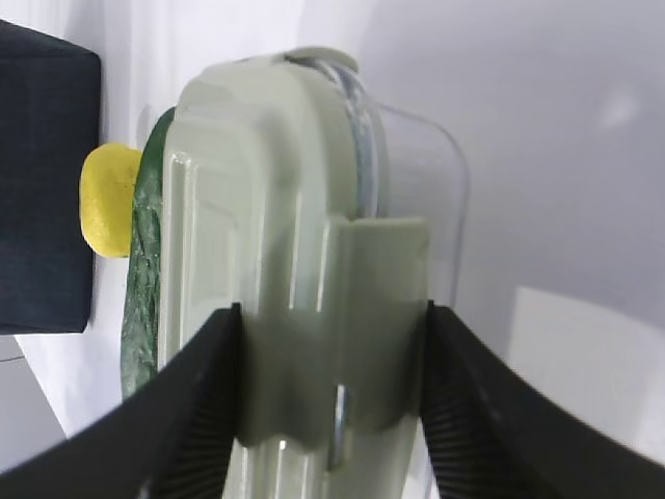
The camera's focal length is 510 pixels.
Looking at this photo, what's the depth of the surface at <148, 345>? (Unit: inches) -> 9.9 in.
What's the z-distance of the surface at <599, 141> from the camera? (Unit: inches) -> 4.9 in.
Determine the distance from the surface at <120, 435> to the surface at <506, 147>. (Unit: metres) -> 0.119 m.
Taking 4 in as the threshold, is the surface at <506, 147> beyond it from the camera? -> Yes.
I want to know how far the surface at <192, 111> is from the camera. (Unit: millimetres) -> 141 mm.
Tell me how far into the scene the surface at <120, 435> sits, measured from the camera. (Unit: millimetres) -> 70 mm.
